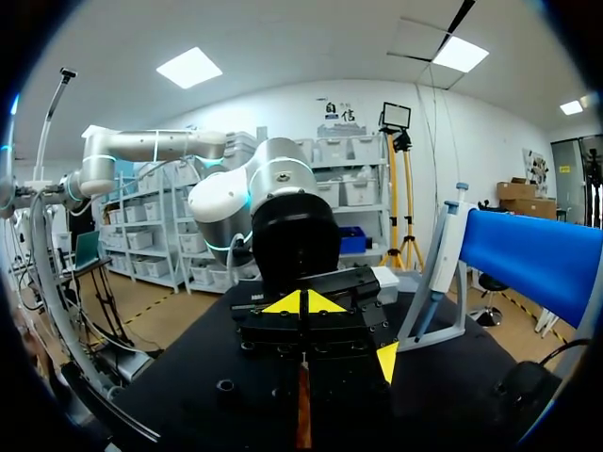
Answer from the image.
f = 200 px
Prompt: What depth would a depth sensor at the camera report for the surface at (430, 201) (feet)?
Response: 7.1

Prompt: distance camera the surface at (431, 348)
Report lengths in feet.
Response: 0.9

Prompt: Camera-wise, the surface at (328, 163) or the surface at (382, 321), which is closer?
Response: surface at (382, 321)

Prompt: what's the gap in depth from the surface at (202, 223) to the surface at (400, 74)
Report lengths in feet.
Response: 5.2

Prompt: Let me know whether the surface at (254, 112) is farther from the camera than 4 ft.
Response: Yes.

